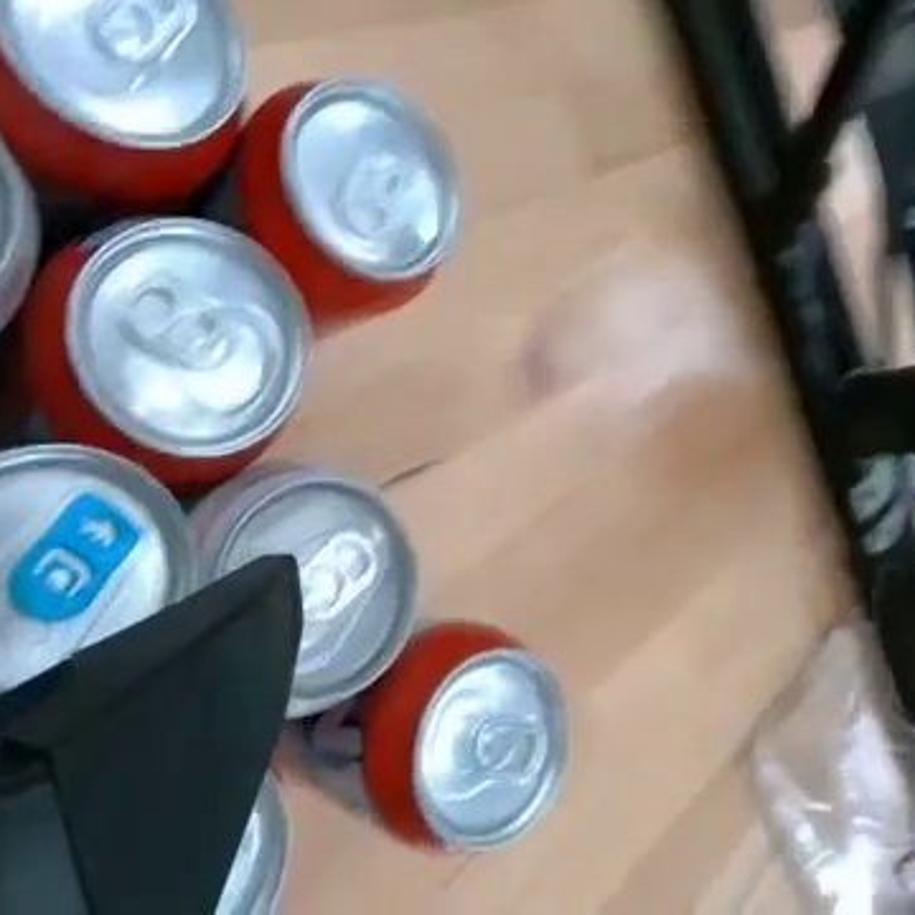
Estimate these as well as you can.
<question>In the eye-in-hand camera, how far vertically is the red can at pixel (163,316) from the gripper's approach line?
A) up: 2.2 cm
B) down: 2.2 cm</question>
<answer>A) up: 2.2 cm</answer>
<question>how far ahead along the gripper direction is the red can at pixel (163,316)
A) 4.6 cm
B) 8.4 cm</question>
<answer>B) 8.4 cm</answer>
